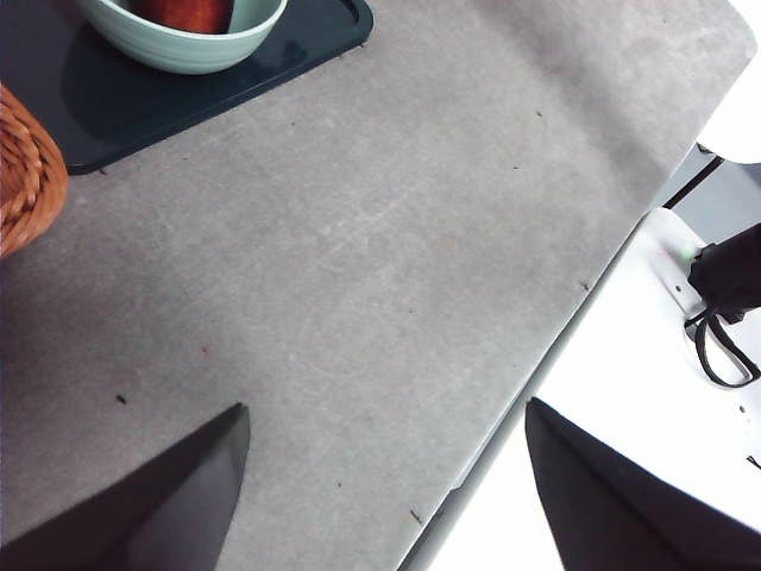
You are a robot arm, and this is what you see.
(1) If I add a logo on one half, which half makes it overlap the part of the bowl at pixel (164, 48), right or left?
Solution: left
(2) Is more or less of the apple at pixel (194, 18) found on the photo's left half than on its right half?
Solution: more
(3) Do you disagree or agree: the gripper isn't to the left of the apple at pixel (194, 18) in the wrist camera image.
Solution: agree
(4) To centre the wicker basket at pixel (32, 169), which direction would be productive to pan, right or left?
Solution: left
